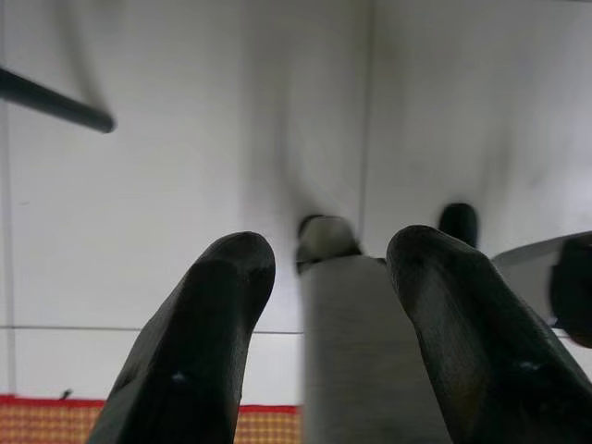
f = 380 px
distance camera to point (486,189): 0.62 m
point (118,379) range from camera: 0.06 m
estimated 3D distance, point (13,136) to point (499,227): 0.79 m
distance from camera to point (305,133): 0.61 m
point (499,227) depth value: 0.62 m
